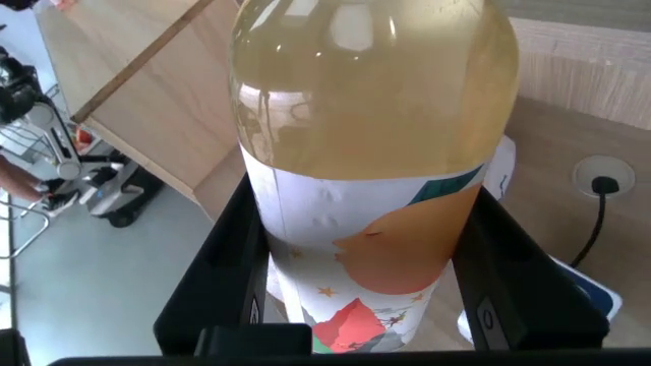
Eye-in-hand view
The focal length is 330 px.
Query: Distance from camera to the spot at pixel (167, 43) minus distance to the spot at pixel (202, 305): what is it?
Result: about 484 millimetres
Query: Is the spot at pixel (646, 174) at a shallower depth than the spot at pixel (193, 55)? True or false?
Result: true
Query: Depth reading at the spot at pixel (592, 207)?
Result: about 376 millimetres
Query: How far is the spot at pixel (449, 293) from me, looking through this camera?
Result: about 392 millimetres
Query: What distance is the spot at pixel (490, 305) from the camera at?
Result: about 79 millimetres
